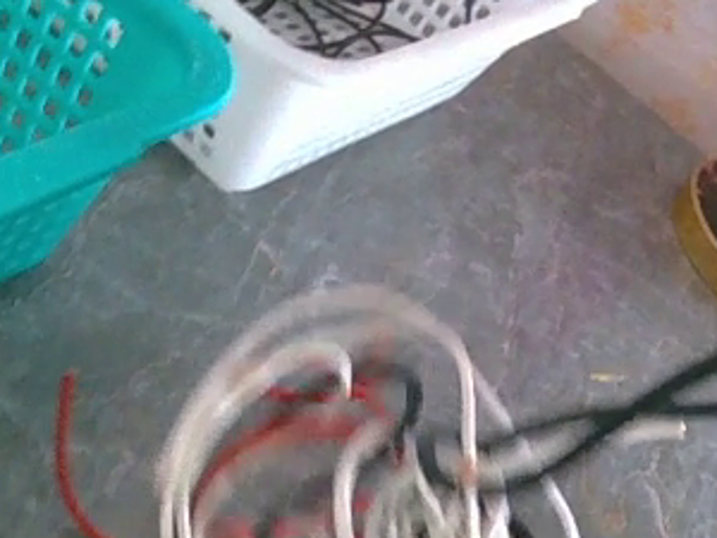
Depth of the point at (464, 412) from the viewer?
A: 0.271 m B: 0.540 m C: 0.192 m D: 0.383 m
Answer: D
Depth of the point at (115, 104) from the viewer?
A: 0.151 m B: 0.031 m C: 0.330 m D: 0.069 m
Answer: C
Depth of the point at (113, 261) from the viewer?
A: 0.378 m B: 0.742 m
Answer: A
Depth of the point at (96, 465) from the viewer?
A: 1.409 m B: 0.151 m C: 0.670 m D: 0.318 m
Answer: D
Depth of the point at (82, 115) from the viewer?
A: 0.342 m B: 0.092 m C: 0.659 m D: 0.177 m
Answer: A
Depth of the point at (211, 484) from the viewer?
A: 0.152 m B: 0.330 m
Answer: B
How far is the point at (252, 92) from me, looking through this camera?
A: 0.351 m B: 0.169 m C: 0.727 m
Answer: A
